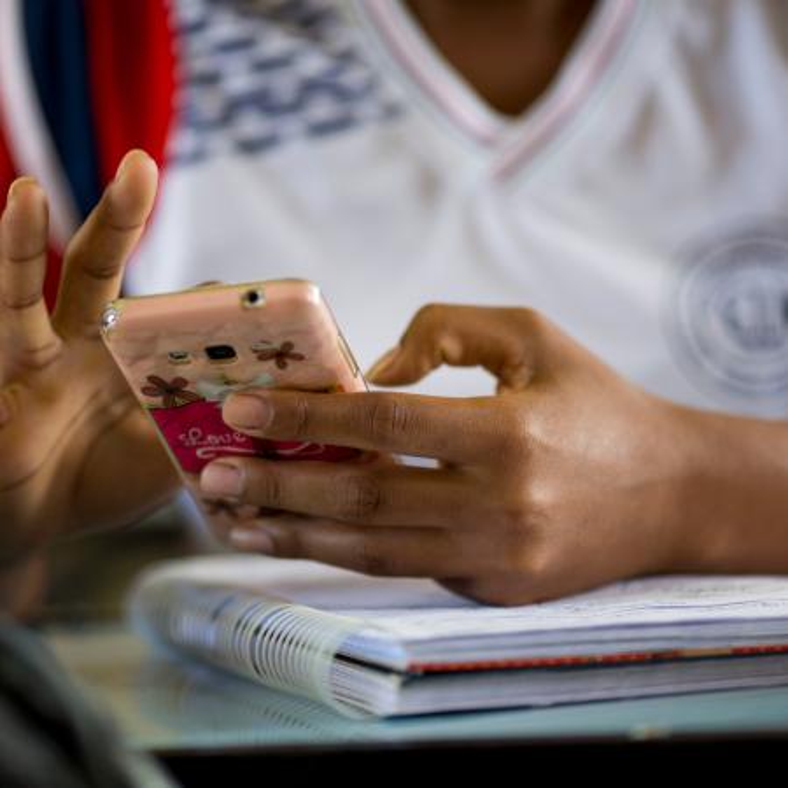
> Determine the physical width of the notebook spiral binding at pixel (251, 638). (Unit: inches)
Something like 1.0 in.
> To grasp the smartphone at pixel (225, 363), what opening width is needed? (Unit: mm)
Around 75 mm across.
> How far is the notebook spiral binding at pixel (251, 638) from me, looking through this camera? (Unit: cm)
The notebook spiral binding at pixel (251, 638) sits about 61.5 cm away.
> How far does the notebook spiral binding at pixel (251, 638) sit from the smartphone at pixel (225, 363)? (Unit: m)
Around 0.097 m, point to point.
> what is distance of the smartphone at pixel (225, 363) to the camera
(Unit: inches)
About 22.9 in.
